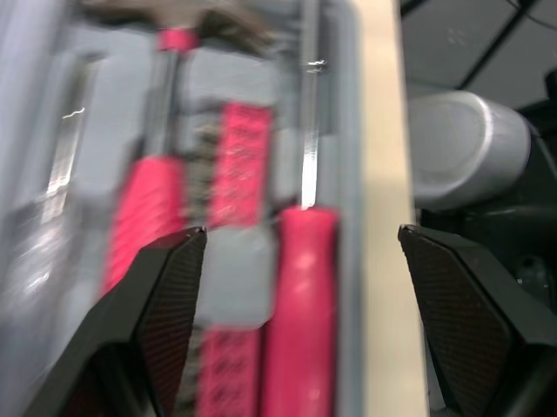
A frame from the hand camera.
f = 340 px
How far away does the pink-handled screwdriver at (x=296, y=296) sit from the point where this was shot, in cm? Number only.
11.6
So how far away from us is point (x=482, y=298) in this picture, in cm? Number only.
6.4
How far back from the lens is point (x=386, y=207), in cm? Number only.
15.3
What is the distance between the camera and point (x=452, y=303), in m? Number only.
0.074
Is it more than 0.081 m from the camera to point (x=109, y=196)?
yes
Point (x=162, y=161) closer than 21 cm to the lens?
yes
